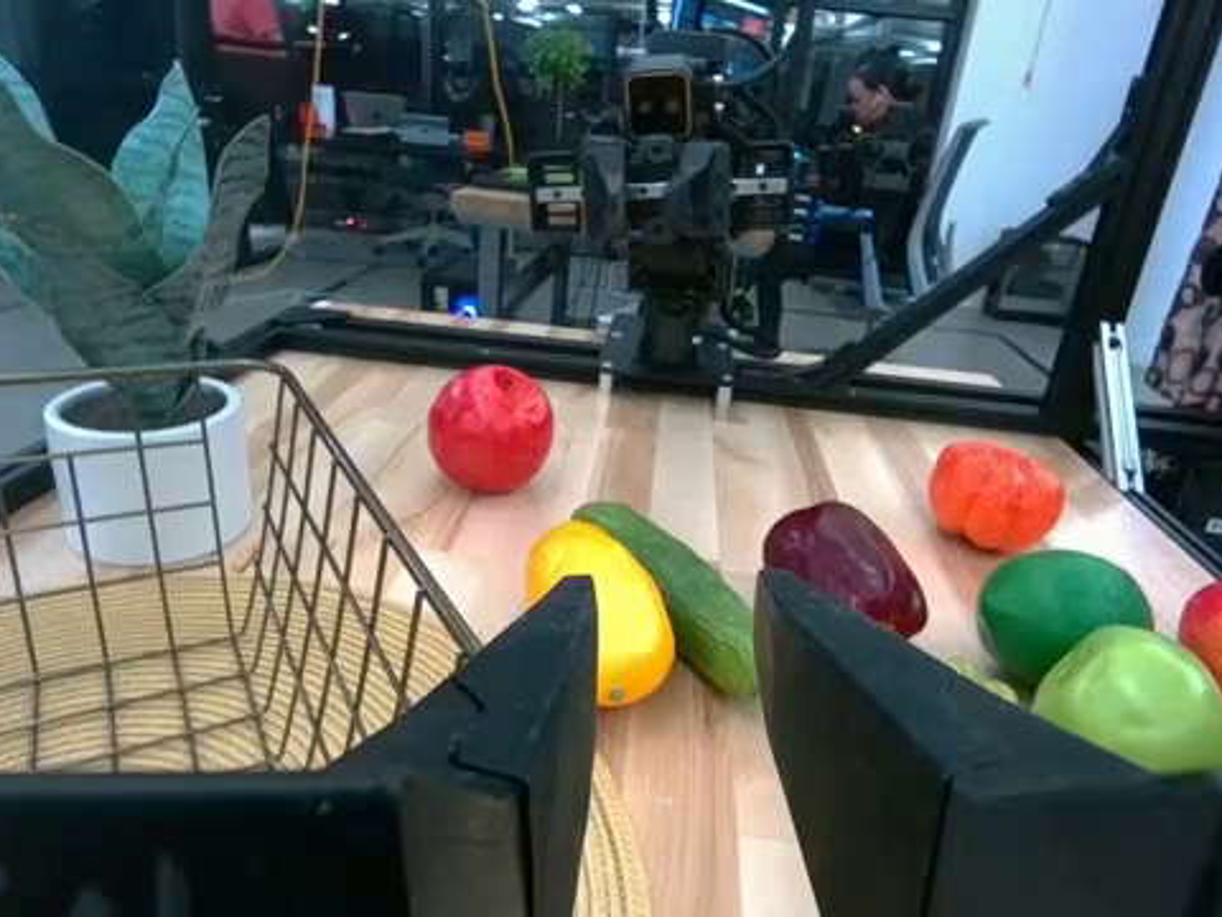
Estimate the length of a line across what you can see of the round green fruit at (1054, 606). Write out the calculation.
Real size ≈ 7.2 cm
Edge pixels: (983, 642), (1124, 571)
Size in pixels = √((1124 - 983)² + (642 - 571)²) = 158 px
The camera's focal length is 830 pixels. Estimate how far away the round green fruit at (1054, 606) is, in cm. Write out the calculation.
Depth = focal length × real size / size in pixels = 830 × 7.2 / 158 = 37.8 cm
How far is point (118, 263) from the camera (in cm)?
39.2
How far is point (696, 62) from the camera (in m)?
0.545
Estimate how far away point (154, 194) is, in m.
0.425
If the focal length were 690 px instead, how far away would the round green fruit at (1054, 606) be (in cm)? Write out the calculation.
Depth = focal length × real size / size in pixels = 690 × 7.2 / 158 = 31.4 cm
